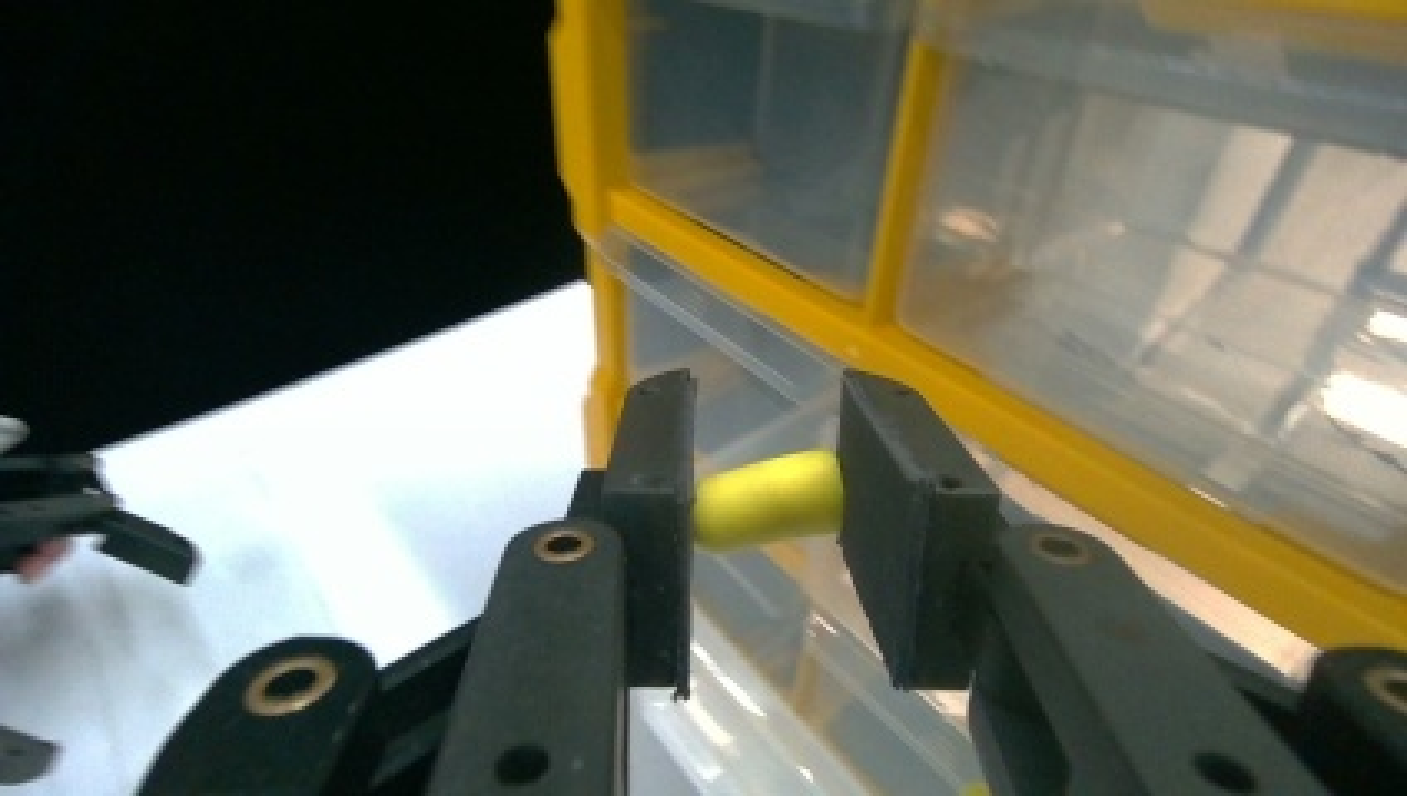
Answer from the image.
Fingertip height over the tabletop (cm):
24.1
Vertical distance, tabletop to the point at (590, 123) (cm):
23.9
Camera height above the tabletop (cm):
31.6
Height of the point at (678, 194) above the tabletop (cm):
22.2
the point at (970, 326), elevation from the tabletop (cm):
22.8
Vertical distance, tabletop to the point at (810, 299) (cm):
21.7
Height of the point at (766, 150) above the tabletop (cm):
24.7
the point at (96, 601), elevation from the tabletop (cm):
0.0
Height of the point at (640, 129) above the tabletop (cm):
23.7
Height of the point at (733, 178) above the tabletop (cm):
23.6
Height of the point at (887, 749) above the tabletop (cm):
4.9
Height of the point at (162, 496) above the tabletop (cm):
0.0
